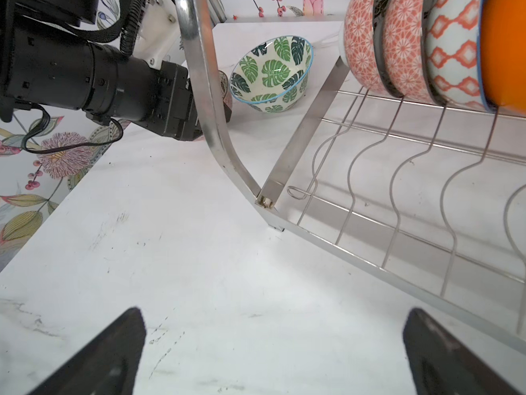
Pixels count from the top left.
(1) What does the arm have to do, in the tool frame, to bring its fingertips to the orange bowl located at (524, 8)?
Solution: right: 0.158 meters / up: 0.100 meters / forward: 0.133 meters
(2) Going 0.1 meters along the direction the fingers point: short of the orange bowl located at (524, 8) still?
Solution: yes
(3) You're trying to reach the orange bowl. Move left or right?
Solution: right
